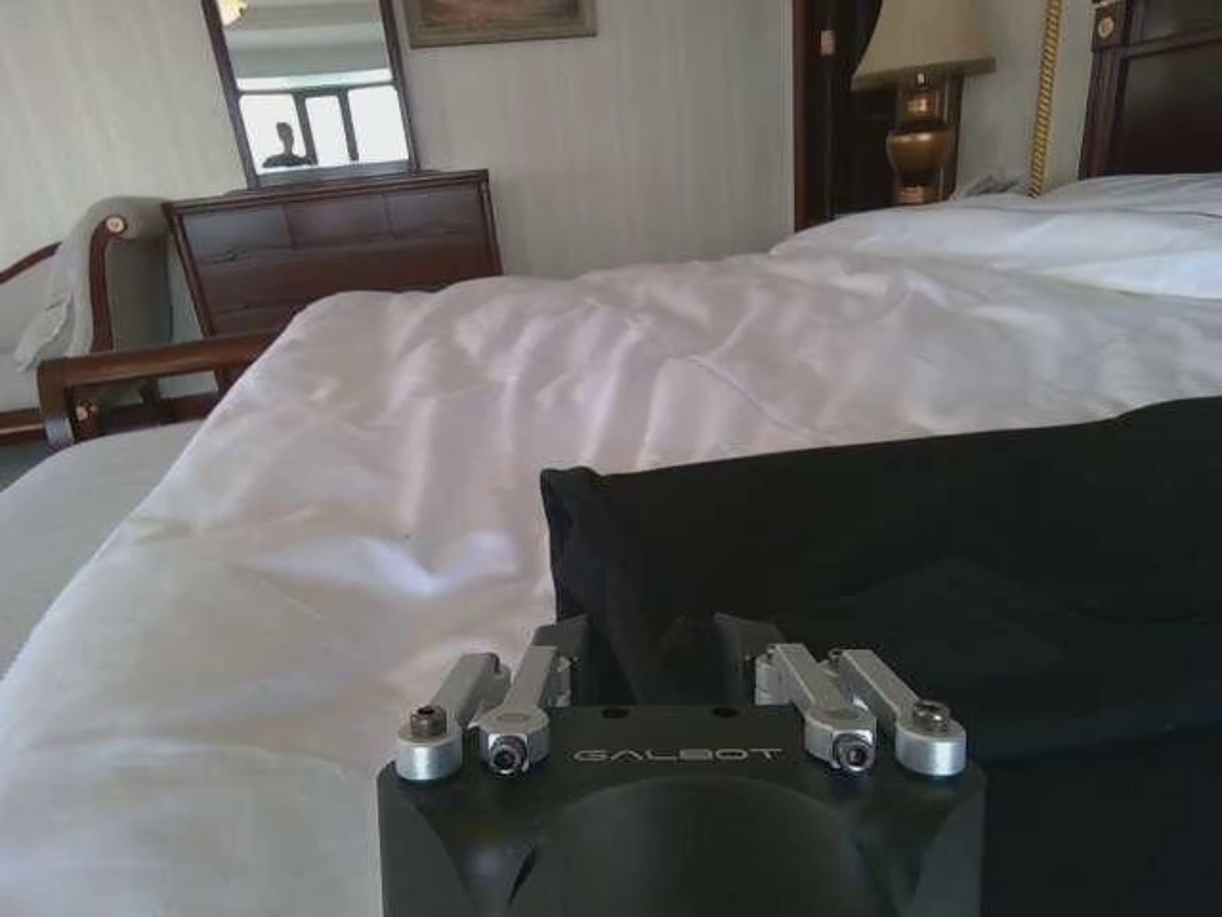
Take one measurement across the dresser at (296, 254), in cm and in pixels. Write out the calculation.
True size ≈ 113.5 cm
Endpoints: (187, 271), (493, 225)
Size in pixels = sqrt((493 - 187)^2 + (271 - 225)^2) = 309 px
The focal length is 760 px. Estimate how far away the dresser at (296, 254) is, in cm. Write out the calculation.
Distance = focal length * true size / size in pixels = 760 * 113.5 / 309 = 279.2 cm
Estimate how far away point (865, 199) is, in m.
3.655
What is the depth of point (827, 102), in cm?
350.5
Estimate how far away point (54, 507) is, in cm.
105.7
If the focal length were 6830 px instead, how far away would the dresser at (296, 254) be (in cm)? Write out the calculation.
Distance = focal length * true size / size in pixels = 6830 * 113.5 / 309 = 2508.8 cm
